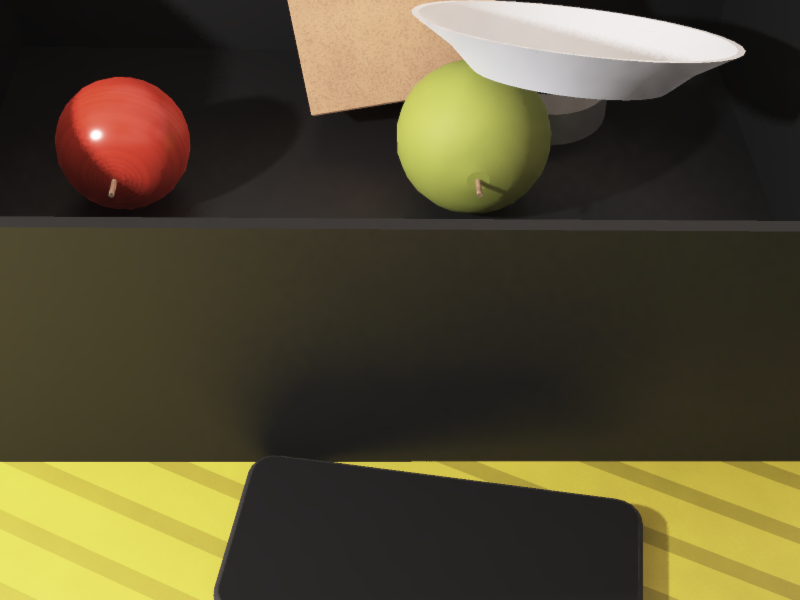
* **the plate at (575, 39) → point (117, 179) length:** 0.223 meters
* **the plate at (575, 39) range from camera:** 0.585 meters
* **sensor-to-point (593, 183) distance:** 0.617 meters
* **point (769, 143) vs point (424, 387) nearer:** Point (424, 387)
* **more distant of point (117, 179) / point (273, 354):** Point (117, 179)
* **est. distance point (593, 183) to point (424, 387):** 0.201 meters
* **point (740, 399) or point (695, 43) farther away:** Point (695, 43)
